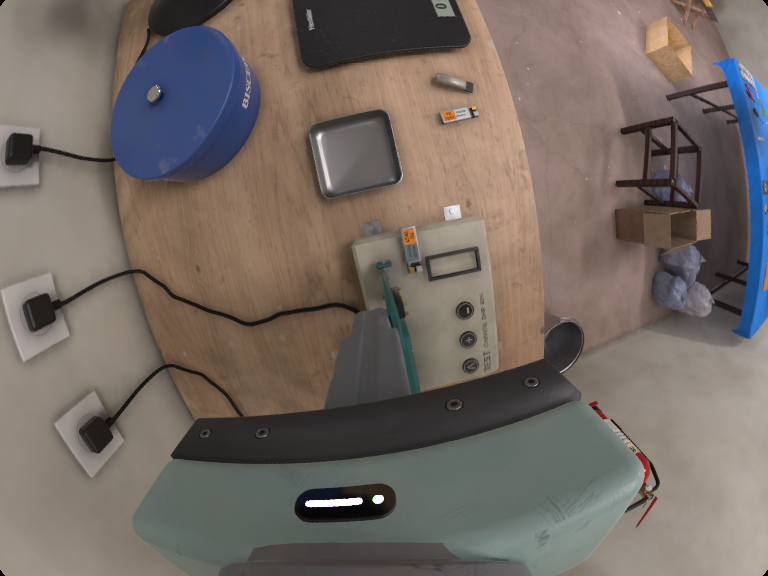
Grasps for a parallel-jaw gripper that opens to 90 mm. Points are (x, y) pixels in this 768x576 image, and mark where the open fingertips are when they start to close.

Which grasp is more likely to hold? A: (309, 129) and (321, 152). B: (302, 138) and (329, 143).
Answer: B

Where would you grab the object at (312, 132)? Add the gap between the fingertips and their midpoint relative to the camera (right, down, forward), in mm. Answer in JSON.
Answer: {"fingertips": [[380, 149], [404, 145]], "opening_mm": 29, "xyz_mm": [10, -166, 312]}

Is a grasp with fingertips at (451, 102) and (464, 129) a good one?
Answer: Yes

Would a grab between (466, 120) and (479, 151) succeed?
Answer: No

